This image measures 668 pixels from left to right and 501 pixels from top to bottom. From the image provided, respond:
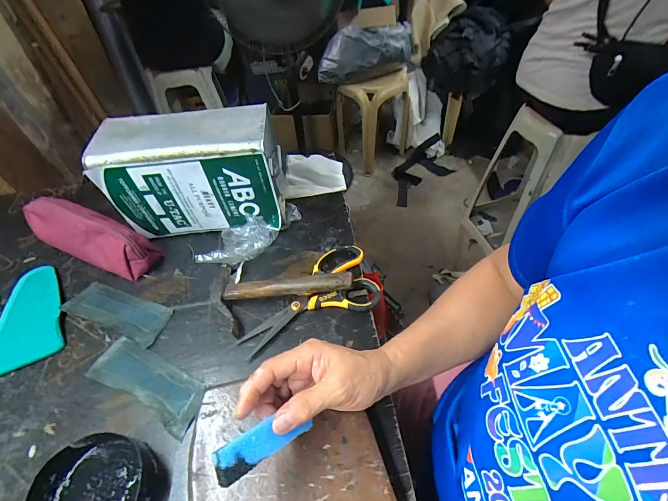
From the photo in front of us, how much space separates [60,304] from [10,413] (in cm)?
13.6

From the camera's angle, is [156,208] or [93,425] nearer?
[93,425]

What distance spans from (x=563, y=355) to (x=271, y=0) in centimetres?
146.5

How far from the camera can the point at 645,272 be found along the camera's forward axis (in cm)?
16.9

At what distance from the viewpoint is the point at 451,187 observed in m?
1.574

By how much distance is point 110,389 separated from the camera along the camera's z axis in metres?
0.378

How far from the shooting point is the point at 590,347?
192 millimetres

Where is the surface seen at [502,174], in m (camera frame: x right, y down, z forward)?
(0.830, -0.374, 1.631)

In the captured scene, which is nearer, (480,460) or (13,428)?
(480,460)

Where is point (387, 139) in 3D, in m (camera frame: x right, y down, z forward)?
(0.285, -0.596, 1.774)

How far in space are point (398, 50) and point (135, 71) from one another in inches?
61.74

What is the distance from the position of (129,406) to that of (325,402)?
0.244 metres

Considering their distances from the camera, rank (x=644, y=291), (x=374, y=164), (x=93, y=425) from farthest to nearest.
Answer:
(x=374, y=164) → (x=93, y=425) → (x=644, y=291)

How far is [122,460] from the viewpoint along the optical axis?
326 millimetres

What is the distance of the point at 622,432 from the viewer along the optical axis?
0.562 feet

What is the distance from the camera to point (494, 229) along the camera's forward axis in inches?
55.03

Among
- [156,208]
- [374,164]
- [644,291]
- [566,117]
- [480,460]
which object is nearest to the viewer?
[644,291]

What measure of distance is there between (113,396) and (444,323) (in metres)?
0.376

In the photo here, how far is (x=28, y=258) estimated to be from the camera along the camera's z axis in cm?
51.6

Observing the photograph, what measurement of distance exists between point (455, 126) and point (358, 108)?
0.480m

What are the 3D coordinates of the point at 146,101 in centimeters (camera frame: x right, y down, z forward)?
(-117.3, -93.7, 207.4)

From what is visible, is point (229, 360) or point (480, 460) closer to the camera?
point (480, 460)

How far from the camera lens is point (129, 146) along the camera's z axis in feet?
1.367
